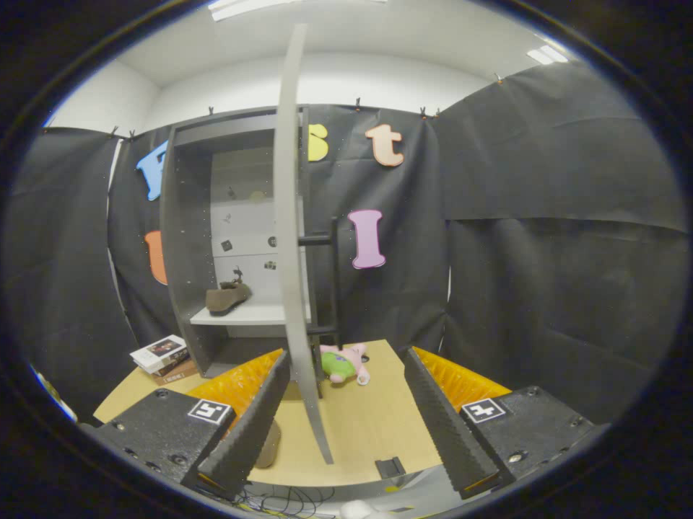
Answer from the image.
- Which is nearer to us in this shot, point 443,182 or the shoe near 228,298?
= shoe near 228,298
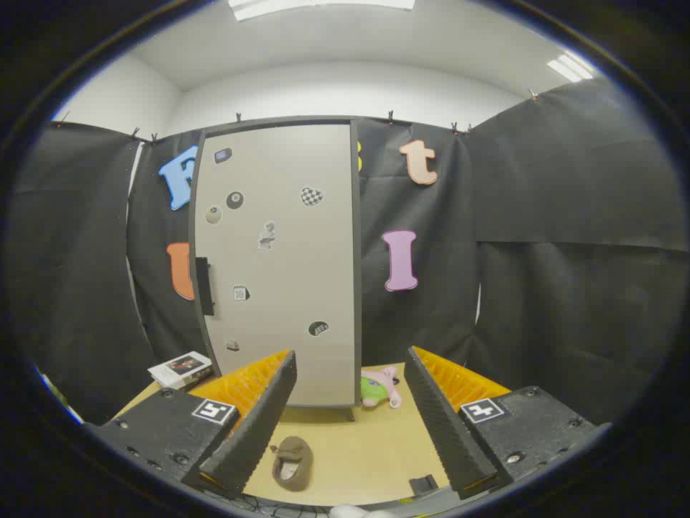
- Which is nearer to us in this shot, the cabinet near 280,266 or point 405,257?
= cabinet near 280,266
